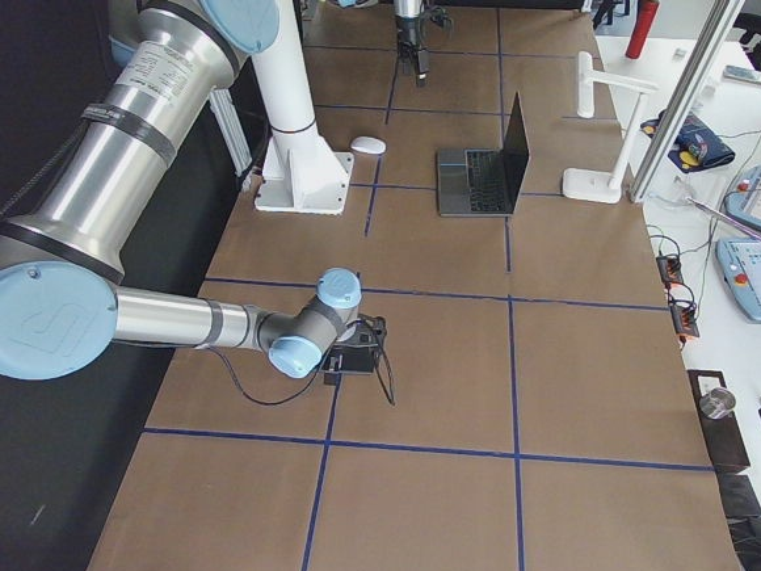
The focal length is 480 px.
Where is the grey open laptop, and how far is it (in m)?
(479, 183), 1.474 m
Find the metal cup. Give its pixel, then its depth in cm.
(717, 403), 108.1 cm
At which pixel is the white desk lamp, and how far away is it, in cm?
(584, 184), 145.4 cm
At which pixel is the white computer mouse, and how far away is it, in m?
(369, 145), 1.563 m
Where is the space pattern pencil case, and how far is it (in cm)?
(696, 145), 172.7 cm
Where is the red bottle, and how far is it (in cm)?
(644, 19), 200.5 cm
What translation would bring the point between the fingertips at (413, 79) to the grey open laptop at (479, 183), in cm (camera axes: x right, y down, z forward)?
19.8, 26.7, 10.3
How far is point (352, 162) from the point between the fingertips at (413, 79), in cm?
31.4
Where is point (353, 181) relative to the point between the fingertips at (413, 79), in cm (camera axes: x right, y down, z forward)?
-18.6, 26.0, 11.4
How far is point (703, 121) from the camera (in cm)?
182.6
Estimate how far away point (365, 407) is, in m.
1.068
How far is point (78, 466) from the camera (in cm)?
98.8
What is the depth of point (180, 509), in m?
0.948
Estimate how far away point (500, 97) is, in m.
1.766
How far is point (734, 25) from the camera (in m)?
1.002
